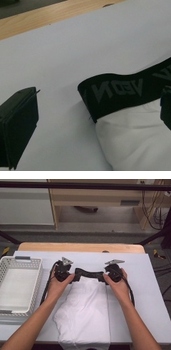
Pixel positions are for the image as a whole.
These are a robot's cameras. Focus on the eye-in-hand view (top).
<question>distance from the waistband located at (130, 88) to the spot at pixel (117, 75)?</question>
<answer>1.9 centimeters</answer>
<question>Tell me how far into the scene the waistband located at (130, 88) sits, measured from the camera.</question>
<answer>15.4 centimeters</answer>
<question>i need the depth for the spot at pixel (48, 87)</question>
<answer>18.2 centimeters</answer>
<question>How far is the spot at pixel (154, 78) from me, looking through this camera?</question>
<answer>17.1 centimeters</answer>
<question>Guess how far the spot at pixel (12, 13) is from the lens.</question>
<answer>136.1 centimeters</answer>
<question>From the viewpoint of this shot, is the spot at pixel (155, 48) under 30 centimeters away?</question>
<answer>yes</answer>
